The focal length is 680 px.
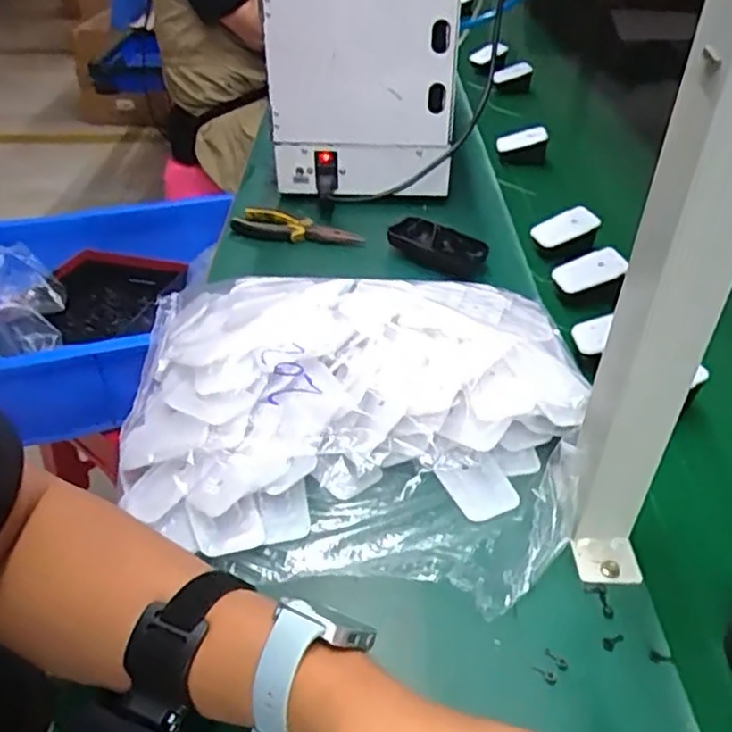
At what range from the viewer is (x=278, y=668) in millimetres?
312

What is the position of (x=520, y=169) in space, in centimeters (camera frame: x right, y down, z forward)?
(22.2, -28.2, 97.6)

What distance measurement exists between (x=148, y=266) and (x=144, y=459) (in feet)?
2.162

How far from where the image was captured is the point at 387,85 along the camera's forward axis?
0.768 metres

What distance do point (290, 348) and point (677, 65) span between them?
151.6 centimetres

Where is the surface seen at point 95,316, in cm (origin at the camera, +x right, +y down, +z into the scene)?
(-43.0, -7.9, 108.4)

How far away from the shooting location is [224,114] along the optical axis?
148.7 cm

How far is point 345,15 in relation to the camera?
726 millimetres

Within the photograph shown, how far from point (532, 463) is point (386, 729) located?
0.911ft

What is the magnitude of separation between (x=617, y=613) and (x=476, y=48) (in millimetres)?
1141

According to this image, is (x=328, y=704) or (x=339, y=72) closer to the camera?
(x=328, y=704)

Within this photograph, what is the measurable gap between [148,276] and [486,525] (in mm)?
794

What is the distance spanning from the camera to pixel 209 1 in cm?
156.6

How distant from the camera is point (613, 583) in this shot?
17.03 inches

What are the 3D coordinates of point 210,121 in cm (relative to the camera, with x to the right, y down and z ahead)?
(-34.5, -54.0, 150.6)

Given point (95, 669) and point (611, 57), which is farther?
point (611, 57)

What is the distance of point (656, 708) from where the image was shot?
37.1cm

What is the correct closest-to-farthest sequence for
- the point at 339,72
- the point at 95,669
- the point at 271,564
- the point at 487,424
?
the point at 95,669, the point at 271,564, the point at 487,424, the point at 339,72

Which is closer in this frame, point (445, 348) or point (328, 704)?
point (328, 704)

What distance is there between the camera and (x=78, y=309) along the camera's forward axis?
42.71 inches

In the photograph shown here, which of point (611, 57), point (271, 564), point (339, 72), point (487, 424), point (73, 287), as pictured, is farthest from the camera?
point (611, 57)

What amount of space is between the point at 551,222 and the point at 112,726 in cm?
64.7

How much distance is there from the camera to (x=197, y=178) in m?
1.592
